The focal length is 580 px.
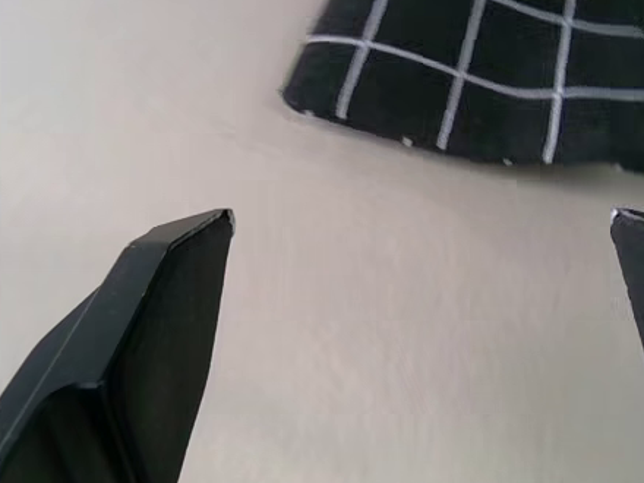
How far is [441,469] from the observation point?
0.139 m

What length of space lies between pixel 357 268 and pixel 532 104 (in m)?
0.084

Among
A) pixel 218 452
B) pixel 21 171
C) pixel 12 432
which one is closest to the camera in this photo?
pixel 12 432

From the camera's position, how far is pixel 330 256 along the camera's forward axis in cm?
16.2

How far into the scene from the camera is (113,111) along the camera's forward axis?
0.172m

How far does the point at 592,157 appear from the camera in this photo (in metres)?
0.175

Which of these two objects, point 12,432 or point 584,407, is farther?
point 584,407

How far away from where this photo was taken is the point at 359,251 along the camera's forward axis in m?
0.164

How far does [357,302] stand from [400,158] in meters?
0.050

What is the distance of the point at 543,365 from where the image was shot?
15.3 centimetres

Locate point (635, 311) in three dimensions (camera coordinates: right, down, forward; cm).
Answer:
(5.1, 1.1, 8.9)

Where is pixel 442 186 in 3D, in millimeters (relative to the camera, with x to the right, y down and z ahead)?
(38, -17, 177)

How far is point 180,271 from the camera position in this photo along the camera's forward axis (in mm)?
79

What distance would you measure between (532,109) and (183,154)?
0.113 m

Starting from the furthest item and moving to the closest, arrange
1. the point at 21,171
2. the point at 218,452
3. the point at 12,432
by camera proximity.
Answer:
1. the point at 21,171
2. the point at 218,452
3. the point at 12,432

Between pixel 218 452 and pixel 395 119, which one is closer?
pixel 218 452

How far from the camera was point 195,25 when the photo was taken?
0.622ft

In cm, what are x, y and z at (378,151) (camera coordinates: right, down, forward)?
(1.8, -2.9, 17.9)

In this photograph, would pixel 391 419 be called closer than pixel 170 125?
Yes

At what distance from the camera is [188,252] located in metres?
0.082

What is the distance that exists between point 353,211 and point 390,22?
0.232ft
